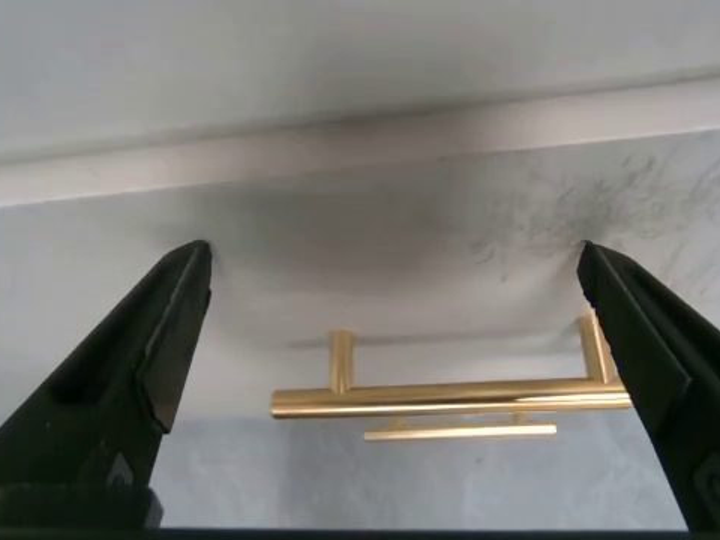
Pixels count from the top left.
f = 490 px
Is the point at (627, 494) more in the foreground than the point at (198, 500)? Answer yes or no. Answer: Yes
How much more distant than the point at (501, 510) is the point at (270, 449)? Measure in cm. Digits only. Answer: 8.9
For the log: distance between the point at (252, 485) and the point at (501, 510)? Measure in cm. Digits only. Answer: 30.9
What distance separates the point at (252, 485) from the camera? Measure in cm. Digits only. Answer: 62.6
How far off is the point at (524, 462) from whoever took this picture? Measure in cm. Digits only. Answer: 56.2
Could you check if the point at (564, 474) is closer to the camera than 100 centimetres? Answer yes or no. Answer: Yes
